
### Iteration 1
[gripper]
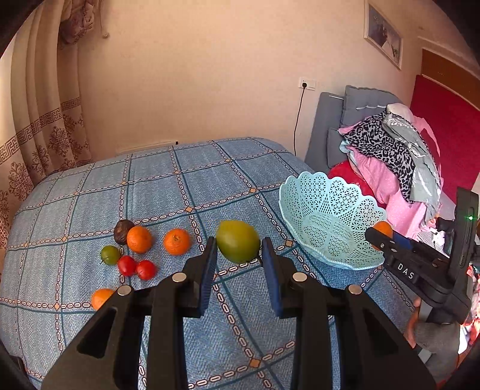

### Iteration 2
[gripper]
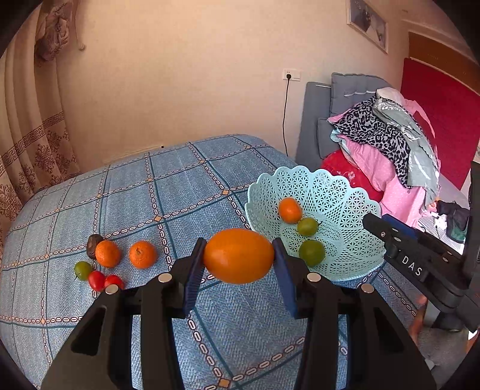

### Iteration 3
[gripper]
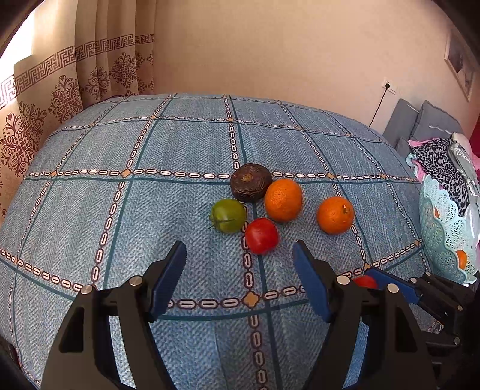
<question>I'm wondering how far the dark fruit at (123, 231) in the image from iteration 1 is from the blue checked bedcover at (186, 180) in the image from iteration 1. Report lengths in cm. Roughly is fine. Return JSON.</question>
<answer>{"answer_cm": 18}</answer>
